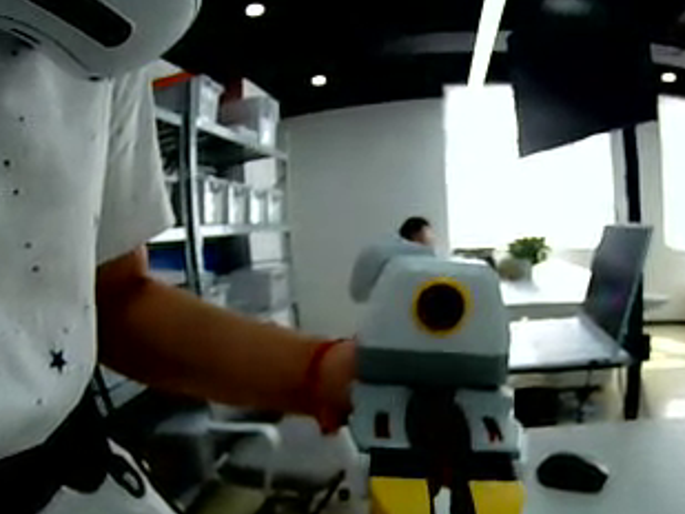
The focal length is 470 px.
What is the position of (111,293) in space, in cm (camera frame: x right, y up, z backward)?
(-20.0, -1.9, -37.5)

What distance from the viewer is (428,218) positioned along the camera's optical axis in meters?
4.237

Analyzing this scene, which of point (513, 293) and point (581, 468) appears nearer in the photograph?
point (581, 468)

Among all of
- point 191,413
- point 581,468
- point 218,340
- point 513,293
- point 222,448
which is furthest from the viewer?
point 513,293

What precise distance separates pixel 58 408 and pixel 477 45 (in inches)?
143.74

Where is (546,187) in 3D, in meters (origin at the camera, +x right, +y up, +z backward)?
(1.799, 0.706, -4.008)

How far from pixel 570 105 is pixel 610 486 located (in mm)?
715

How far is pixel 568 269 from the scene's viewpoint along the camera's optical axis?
3.352 metres

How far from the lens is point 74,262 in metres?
0.232

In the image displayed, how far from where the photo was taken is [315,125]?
444.8cm

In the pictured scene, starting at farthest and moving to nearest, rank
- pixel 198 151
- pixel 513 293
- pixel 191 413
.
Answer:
1. pixel 198 151
2. pixel 513 293
3. pixel 191 413

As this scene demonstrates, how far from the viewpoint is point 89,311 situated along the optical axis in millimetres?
245

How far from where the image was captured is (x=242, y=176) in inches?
131.15

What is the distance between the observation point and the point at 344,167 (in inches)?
173.04

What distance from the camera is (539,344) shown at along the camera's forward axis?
862 mm

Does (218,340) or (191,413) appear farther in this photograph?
(191,413)

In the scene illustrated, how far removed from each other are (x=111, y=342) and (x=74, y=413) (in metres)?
0.156

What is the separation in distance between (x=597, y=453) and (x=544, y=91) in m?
0.787

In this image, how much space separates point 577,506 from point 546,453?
0.501 feet

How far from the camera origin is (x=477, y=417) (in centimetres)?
20.5

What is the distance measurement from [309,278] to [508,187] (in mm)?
2014

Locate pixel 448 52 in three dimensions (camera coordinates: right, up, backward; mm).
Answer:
(794, 1810, -3744)

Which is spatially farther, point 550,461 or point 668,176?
point 668,176
